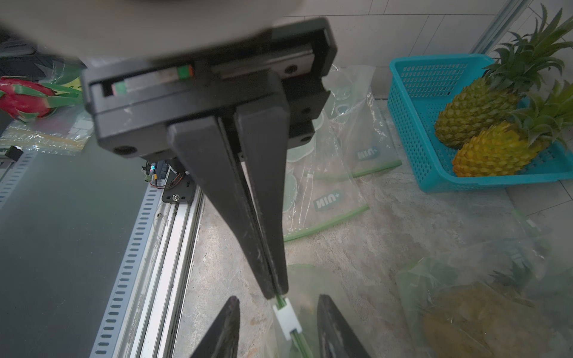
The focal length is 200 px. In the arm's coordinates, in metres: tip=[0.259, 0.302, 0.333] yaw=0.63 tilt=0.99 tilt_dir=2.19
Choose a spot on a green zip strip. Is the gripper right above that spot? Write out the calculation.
Green zip strip: at (341, 218)
Going straight down, the gripper lands at: (275, 312)
Error right in the image ≈ 0.142 m
Error up in the image ≈ 0.169 m
Image right, in the arm's axes = (cos(yaw), sin(yaw)) = (cos(0.63), sin(0.63)) = (0.808, 0.589)
Image up, in the arm's axes = (-sin(yaw), cos(yaw)) = (-0.589, 0.808)
Move = error right × image right + error up × image up = 0.142 × (0.808, 0.589) + 0.169 × (-0.589, 0.808) = (0.015, 0.220) m
New position = tip + move = (0.259, 0.302) + (0.015, 0.220) = (0.274, 0.522) m
Length of the move = √(0.015² + 0.220²) = 0.221 m
Lined up (within 0.02 m)? 0.221 ≥ 0.02, so no
